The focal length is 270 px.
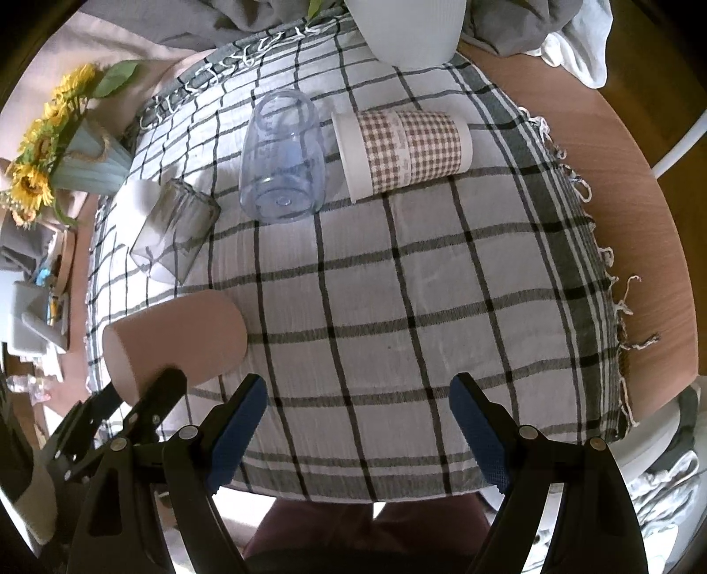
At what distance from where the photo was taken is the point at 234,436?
0.077 meters

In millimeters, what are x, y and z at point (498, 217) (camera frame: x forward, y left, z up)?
(183, -109, 67)

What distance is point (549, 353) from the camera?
162 mm

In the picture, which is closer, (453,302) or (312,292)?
(453,302)

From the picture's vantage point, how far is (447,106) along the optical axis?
20.4 centimetres

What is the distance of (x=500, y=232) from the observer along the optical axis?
0.181 m

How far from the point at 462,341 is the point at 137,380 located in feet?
0.677

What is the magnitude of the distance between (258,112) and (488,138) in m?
0.207

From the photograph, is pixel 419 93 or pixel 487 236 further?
pixel 419 93

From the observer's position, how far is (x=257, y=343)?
8.44 inches

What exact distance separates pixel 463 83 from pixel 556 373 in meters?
0.294

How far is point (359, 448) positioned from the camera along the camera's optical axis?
0.185m

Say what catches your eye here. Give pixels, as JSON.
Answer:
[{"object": "counter", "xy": [641, 212]}]

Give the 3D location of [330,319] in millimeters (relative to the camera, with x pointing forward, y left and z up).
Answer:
(203, 20, -12)

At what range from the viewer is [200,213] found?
21.7 centimetres

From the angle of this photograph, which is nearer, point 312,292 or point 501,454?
point 501,454

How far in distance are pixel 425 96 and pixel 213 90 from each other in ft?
1.129

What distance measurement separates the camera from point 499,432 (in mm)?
68
